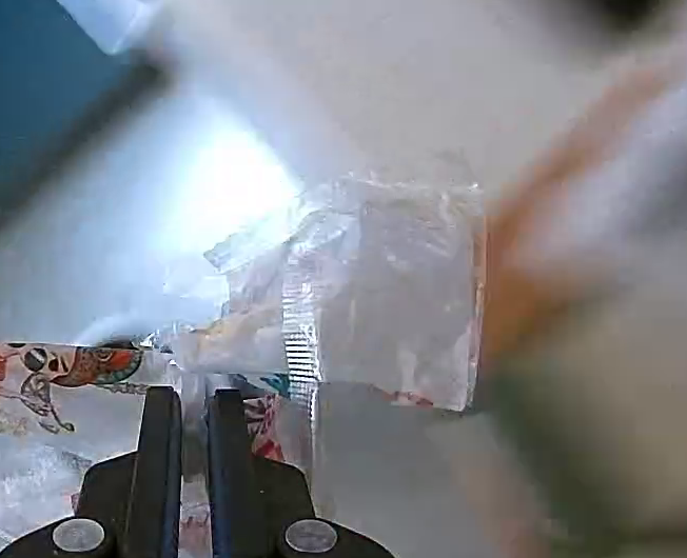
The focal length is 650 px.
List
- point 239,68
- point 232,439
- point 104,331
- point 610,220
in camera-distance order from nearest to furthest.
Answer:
1. point 232,439
2. point 610,220
3. point 239,68
4. point 104,331

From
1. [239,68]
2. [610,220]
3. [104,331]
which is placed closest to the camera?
[610,220]

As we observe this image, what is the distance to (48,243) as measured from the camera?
1.050 metres

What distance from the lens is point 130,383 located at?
120 millimetres

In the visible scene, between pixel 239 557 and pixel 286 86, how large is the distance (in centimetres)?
12.8

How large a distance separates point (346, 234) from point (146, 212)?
0.964 m

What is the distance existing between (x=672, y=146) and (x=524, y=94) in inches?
1.60

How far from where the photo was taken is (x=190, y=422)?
114 millimetres

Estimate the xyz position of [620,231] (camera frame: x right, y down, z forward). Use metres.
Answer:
(0.066, -0.010, 0.143)

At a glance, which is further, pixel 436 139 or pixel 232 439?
pixel 436 139

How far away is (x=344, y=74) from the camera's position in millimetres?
167

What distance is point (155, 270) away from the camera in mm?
997

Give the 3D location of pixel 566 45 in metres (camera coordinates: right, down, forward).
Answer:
(0.061, -0.058, 0.155)

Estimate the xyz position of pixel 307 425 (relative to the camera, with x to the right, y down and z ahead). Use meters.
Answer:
(-0.006, 0.026, 0.113)

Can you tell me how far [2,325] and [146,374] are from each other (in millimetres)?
1086

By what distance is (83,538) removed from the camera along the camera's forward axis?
7.4cm

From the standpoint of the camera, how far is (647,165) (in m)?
0.144

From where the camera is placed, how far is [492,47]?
16.0 centimetres

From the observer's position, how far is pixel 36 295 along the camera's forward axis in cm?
103.7

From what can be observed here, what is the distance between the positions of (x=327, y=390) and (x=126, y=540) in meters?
0.046

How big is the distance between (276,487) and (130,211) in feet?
3.287

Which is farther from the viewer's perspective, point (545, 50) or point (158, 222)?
point (158, 222)

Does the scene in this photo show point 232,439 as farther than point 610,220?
No
